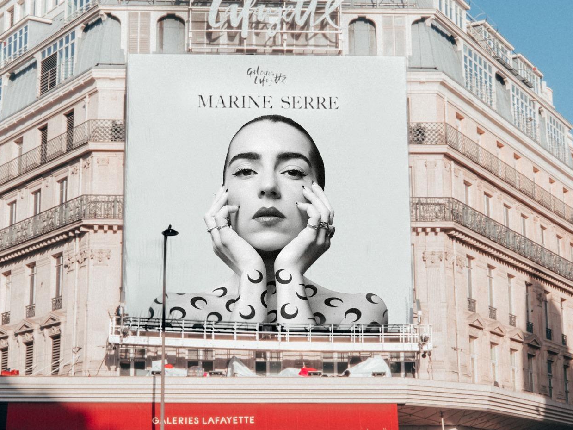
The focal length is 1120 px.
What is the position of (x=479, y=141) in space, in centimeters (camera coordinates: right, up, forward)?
(878, 334, 5130)

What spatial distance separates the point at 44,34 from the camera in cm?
5462

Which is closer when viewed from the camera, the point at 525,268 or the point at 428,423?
the point at 428,423

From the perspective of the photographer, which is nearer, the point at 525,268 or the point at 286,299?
the point at 286,299

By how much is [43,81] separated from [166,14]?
711 centimetres

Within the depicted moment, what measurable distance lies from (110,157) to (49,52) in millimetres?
7971

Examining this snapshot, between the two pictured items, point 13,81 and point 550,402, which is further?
point 13,81

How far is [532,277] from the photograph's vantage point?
53.1 m

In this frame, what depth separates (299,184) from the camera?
149 ft

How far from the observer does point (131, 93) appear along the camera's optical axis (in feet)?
151

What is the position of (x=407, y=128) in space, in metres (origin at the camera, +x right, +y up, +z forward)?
(5.04, 3.58, 46.97)

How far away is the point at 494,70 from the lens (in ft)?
180

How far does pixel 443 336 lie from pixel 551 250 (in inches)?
553

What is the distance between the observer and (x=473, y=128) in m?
50.8

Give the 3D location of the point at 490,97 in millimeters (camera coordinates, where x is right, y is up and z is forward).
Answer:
(9644, 5529, 53463)

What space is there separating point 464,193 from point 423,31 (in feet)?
23.6

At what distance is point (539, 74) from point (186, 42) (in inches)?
964

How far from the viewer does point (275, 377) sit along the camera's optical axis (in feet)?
129

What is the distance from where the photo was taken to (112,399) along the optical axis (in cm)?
3886

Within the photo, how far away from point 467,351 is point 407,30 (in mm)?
13923

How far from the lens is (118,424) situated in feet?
127
